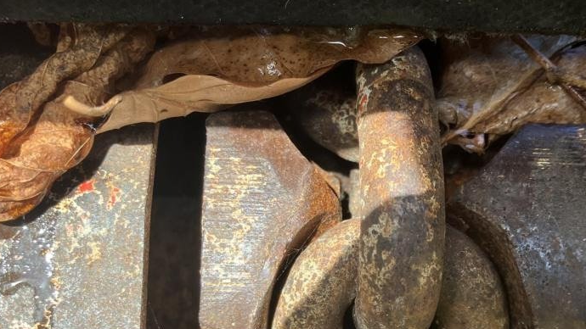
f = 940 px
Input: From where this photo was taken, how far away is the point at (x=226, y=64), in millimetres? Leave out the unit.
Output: 191
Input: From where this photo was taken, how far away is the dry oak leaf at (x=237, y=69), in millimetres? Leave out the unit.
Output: 191
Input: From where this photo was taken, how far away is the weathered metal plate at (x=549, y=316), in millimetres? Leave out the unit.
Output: 190
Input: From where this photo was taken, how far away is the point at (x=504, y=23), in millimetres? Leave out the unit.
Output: 182
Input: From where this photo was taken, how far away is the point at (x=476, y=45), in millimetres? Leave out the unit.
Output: 198
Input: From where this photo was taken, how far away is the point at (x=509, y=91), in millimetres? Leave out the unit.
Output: 196
